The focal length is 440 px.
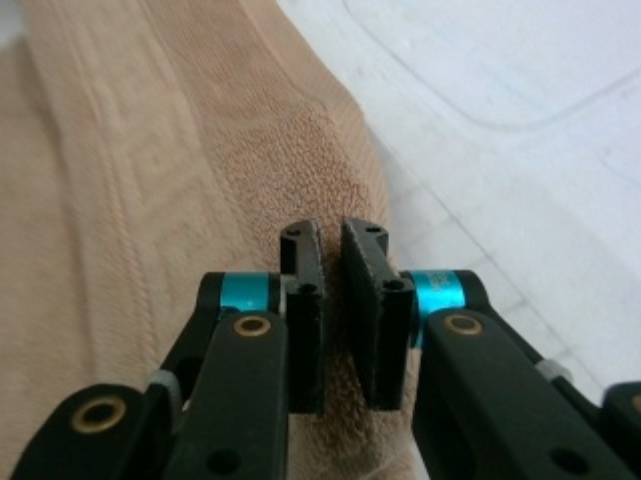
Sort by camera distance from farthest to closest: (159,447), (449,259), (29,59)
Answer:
(29,59) → (449,259) → (159,447)

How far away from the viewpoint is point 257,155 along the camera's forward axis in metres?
0.149

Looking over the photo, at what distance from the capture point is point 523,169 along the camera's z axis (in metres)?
0.176

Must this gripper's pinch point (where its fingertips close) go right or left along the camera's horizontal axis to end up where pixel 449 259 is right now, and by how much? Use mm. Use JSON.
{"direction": "right", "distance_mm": 48}

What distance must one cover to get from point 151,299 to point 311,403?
73 mm

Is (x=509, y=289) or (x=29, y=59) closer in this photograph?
(x=509, y=289)

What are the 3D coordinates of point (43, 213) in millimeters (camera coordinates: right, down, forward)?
(-141, -14, 210)

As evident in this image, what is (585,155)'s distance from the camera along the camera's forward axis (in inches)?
6.85

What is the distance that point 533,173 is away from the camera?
0.571 ft

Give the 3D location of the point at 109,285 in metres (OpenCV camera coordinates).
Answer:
(-0.073, 0.016, 0.144)

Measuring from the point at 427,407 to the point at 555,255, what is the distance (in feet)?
0.359

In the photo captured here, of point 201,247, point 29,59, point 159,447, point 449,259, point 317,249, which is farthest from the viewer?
point 29,59

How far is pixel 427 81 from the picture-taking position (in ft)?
0.672

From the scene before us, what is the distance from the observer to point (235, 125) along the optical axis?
0.163 meters

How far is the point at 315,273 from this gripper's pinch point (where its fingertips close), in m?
0.028

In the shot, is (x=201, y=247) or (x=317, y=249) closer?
(x=317, y=249)

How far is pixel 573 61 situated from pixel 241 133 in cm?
14.7

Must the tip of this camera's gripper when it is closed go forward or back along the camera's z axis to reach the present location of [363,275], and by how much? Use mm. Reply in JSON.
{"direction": "back", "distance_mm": 24}

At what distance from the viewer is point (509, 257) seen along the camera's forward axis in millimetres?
160

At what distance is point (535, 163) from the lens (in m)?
0.176

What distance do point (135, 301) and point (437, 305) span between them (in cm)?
9.6

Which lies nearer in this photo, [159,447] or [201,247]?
[159,447]

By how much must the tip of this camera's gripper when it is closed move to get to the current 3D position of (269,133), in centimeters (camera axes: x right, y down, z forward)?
(-1.7, -4.4, 4.0)

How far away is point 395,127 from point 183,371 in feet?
0.511

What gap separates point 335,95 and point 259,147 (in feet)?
0.116

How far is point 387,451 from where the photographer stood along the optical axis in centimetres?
9.6

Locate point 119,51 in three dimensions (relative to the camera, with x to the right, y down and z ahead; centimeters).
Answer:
(-9.3, -8.8, 19.4)
